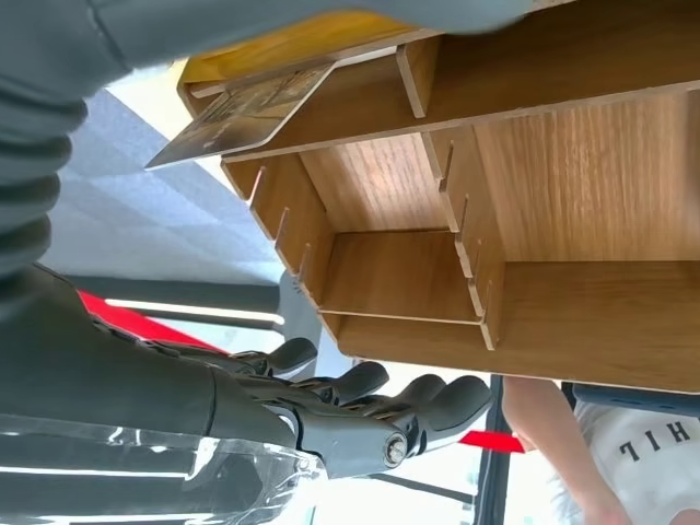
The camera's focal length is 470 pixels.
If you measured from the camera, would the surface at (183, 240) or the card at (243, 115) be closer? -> The card at (243, 115), it seems.
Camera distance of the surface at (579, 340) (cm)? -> It's 21.2 centimetres away.
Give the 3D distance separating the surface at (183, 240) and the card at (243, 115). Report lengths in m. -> That's roughly 3.036 metres.
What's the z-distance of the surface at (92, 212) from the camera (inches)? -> 112.8 inches or so.
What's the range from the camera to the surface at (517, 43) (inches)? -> Its depth is about 6.1 inches.
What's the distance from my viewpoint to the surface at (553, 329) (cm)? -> Around 22.0 centimetres.
